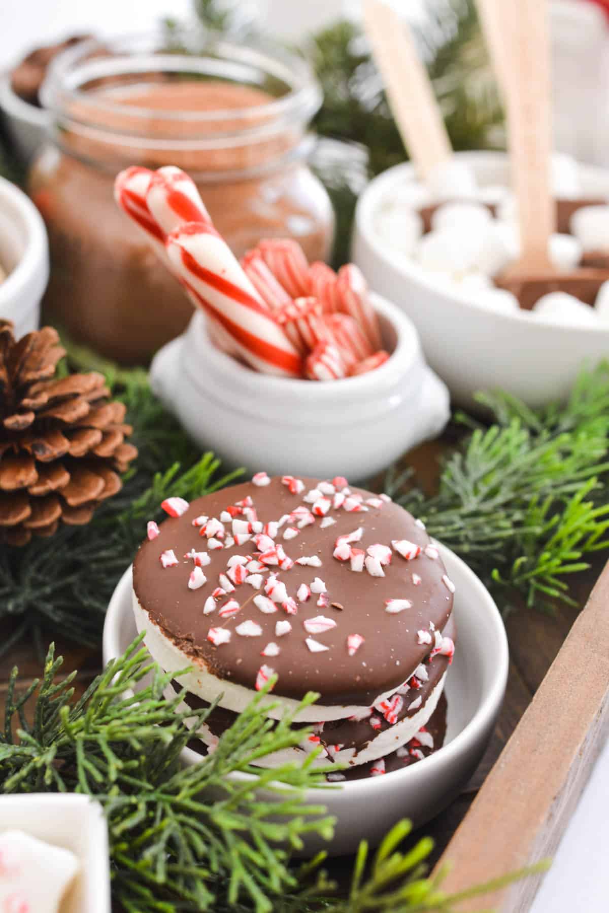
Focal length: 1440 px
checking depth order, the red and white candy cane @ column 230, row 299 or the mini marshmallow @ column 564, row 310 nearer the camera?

Between the red and white candy cane @ column 230, row 299 and the mini marshmallow @ column 564, row 310, the one more in the foreground is the red and white candy cane.

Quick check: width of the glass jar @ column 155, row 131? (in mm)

From the image, the width of the glass jar @ column 155, row 131 is estimated at 103 millimeters.

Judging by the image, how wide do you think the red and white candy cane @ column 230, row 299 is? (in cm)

Width-wise, the red and white candy cane @ column 230, row 299 comes in at 1.4 centimeters.

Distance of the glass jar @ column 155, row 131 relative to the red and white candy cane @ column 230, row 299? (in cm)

Taking depth into account, the red and white candy cane @ column 230, row 299 and the glass jar @ column 155, row 131 are 9.7 centimeters apart.

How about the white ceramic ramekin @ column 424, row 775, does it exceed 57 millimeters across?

yep

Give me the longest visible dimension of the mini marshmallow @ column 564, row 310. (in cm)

The physical length of the mini marshmallow @ column 564, row 310 comes to roughly 2.0 centimeters.

